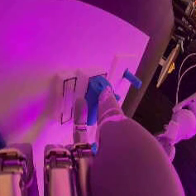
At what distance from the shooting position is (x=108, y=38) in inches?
6.44

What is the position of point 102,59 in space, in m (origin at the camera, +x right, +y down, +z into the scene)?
(0.006, -0.049, 0.175)

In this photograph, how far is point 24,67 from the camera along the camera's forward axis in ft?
0.287

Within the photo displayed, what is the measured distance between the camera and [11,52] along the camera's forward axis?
0.073 meters

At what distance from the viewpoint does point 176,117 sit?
0.343 meters

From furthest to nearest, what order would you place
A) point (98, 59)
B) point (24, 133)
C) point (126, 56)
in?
1. point (126, 56)
2. point (98, 59)
3. point (24, 133)

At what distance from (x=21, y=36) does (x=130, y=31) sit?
0.185 meters

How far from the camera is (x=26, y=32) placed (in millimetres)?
76

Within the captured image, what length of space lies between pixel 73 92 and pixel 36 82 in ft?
0.148

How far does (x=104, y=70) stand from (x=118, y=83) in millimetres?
78

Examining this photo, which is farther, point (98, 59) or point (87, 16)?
point (98, 59)

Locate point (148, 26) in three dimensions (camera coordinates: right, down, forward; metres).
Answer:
(0.125, -0.154, 0.257)

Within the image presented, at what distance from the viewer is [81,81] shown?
13.6cm

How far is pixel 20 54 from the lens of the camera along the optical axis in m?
0.080

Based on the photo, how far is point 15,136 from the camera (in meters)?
0.102

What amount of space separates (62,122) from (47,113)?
0.079 feet

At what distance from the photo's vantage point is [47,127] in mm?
143

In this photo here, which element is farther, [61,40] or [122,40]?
[122,40]

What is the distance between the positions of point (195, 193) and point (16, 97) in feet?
5.939

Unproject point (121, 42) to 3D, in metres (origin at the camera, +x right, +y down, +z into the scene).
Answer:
(0.040, -0.081, 0.194)

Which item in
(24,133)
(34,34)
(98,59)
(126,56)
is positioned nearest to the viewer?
(34,34)

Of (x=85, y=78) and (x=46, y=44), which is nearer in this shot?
(x=46, y=44)

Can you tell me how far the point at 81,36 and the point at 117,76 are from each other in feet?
0.427
